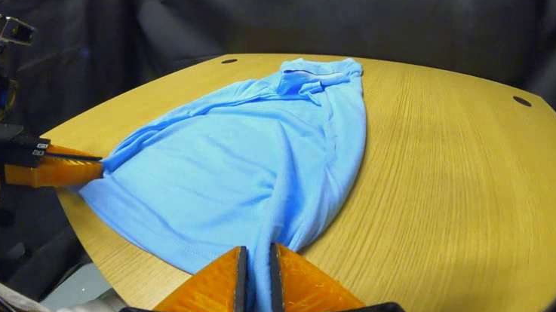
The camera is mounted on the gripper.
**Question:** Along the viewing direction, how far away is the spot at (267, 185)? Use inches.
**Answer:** 8.7in

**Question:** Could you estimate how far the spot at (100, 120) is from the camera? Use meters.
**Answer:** 0.432m

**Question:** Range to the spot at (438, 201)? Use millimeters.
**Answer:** 177mm

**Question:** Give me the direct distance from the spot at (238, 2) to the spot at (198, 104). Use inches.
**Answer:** 23.2in

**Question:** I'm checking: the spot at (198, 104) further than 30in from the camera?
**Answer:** No

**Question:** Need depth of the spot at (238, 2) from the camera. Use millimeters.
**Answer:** 674mm

